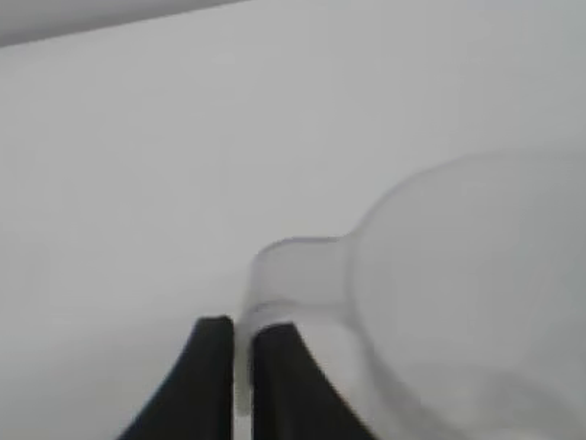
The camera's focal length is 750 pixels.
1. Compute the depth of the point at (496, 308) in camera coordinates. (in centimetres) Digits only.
21.0
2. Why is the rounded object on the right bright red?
It isn't red; it's whitish and translucent.
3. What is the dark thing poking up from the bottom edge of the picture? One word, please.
Gripper
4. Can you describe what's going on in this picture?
A pale, translucent rounded object with a handle-like part sits at the right, against a plain light grey or white background. The dark tips of a gripper come up from the bottom edge, right by the handle-like part. The image is rather blurry, and little else is in view.
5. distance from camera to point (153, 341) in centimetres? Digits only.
20.2
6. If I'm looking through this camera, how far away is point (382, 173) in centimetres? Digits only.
24.8
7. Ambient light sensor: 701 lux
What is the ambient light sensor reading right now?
701 lux
